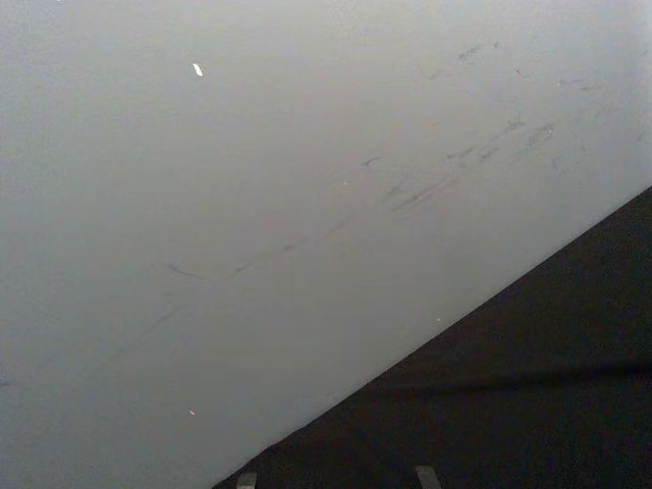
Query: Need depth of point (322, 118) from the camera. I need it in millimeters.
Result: It's 363 mm away.
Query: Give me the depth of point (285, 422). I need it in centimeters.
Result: It's 38.5 cm away.
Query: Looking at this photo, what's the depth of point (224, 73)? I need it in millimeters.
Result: Looks like 332 mm.
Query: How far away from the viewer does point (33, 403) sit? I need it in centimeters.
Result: 31.5 cm from the camera.
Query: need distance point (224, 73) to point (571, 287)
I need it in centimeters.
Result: About 37.1 cm, straight-line.
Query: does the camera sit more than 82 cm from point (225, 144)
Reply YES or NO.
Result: NO
